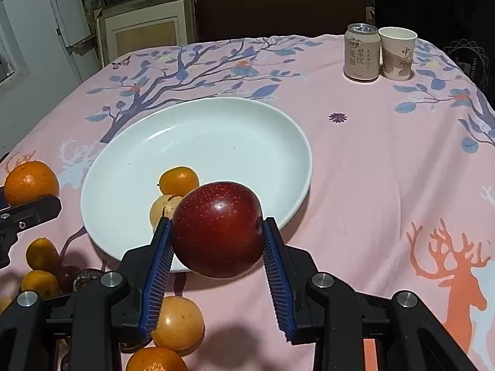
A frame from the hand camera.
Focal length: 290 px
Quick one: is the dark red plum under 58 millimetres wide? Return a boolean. true
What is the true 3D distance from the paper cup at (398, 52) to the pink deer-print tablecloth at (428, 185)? about 269 millimetres
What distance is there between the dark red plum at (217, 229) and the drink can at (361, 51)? about 438 millimetres
